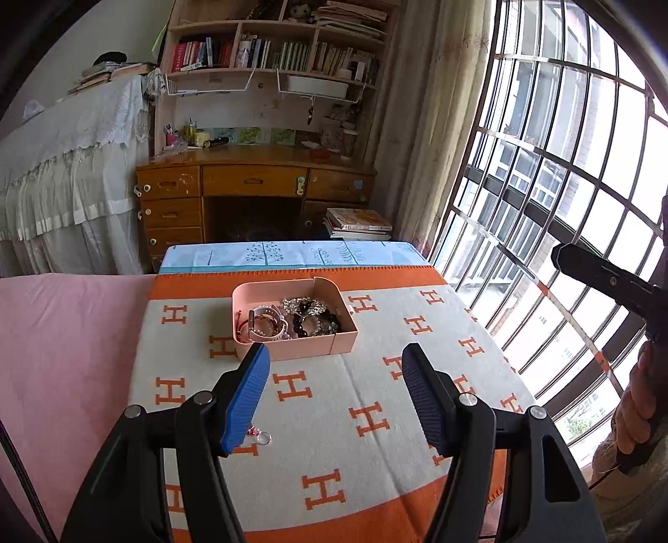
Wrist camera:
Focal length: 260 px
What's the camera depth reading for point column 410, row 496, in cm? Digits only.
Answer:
22.2
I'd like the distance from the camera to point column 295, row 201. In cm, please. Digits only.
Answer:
146.6
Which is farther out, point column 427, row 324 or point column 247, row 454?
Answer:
point column 427, row 324
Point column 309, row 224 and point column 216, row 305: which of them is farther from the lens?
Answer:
point column 309, row 224
